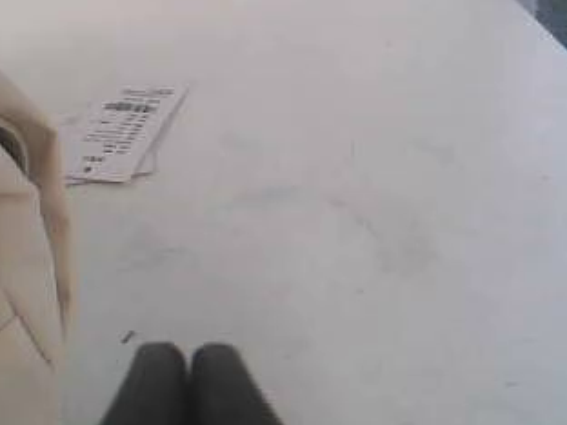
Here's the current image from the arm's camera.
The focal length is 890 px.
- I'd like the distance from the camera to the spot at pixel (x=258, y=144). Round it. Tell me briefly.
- 0.48m or so.
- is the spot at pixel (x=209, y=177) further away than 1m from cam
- nope
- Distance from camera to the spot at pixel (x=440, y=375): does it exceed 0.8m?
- nope
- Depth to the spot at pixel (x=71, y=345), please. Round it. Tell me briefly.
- Depth: 0.36m.
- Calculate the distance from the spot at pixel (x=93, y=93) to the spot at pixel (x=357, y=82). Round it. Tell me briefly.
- Looks like 0.16m.
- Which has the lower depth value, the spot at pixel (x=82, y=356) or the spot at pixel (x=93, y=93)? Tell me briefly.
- I'd say the spot at pixel (x=82, y=356).
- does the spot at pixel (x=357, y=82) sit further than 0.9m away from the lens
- nope
